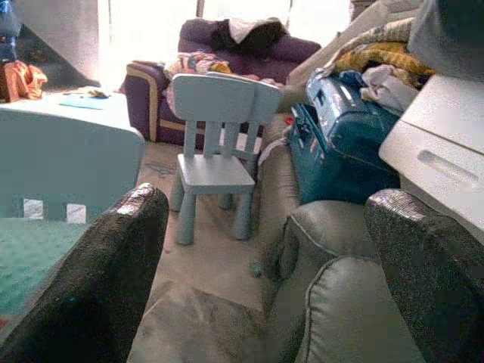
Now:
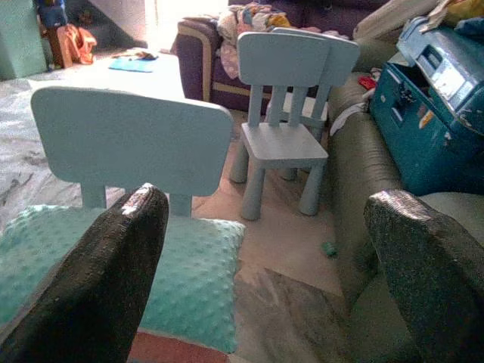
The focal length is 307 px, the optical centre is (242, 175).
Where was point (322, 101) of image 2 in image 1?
[253, 136]
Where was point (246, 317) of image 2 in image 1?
[169, 334]
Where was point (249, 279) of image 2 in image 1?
[177, 299]
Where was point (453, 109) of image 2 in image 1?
[326, 135]
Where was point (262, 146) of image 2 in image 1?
[194, 174]
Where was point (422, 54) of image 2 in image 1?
[317, 95]
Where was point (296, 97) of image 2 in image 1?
[228, 132]
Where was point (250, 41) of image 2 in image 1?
[182, 81]
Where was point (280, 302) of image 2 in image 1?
[204, 319]
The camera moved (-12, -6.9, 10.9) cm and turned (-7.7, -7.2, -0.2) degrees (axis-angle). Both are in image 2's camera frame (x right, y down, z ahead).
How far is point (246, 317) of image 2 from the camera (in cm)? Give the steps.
Match in image 1: (169, 334)
Lens distortion: small
Without the rotation = (169, 334) rotated by (7.7, 7.2, 0.2) degrees = (211, 282)
Parallax in x = 211 - 246 = -35 px
Pixels from centre = 211 - 242 = -31 px
Depth = (focal length * move right - pixels from centre * move ahead) / parallax = (307 * (-12) - (-31) * 10.9) / (-35) = (-3684 - (-337.9)) / (-35) = -3346.1 / (-35) = 95.6 cm
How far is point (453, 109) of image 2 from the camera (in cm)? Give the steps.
Match in image 1: (326, 135)
Lens distortion: small
Without the rotation = (326, 135) rotated by (7.7, 7.2, 0.2) degrees = (373, 90)
Parallax in x = 373 - 453 = -80 px
Pixels from centre = 373 - 242 = 131 px
Depth = (focal length * move right - pixels from centre * move ahead) / parallax = (307 * (-12) - 131 * 10.9) / (-80) = (-3684 - 1427.9) / (-80) = -5111.9 / (-80) = 63.9 cm
